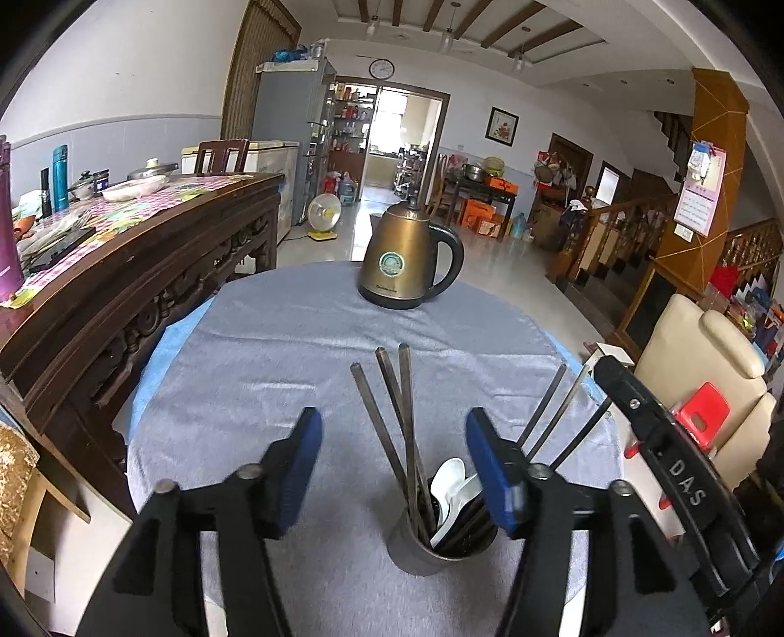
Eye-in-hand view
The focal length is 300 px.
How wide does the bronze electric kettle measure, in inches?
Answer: 8.7 in
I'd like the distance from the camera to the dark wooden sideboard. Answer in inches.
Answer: 14.1 in
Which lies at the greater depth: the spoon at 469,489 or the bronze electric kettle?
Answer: the bronze electric kettle
